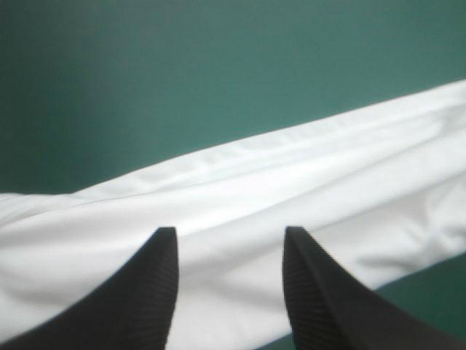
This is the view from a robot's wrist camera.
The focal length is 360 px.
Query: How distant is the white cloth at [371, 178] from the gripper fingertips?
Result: about 21.7 cm
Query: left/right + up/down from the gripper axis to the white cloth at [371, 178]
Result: right: 11.8 cm; down: 5.2 cm
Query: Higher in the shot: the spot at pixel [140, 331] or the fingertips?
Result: the fingertips
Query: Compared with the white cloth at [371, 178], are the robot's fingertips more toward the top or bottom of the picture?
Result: bottom
